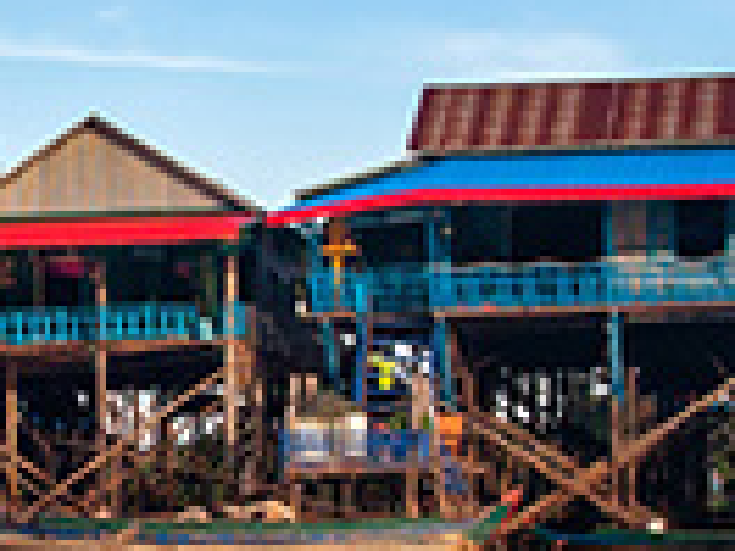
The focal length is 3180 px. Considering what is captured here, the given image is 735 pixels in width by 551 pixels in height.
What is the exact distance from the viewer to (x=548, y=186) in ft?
148

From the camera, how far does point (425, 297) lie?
150 feet

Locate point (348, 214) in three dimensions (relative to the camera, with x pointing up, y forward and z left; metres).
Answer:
(0.86, 45.45, 0.32)

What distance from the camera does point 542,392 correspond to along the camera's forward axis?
5873 centimetres

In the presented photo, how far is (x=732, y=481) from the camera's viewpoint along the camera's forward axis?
176 ft

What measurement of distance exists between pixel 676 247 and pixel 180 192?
283 inches

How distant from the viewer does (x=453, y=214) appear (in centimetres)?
4705

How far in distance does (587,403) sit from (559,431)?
7.95 metres

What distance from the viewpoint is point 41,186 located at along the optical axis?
47.4 metres

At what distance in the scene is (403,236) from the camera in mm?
48936

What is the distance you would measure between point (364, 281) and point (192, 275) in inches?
149

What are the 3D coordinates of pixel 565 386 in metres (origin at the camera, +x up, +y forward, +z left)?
(-2.00, 57.51, -3.46)

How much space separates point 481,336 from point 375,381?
3.01 meters

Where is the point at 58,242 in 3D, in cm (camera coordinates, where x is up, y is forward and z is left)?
(49, 4584, 448)

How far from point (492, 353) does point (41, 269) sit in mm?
7205

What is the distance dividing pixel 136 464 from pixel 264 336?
3.32 m

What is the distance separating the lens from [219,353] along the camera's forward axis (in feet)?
153

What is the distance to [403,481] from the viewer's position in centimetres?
4401
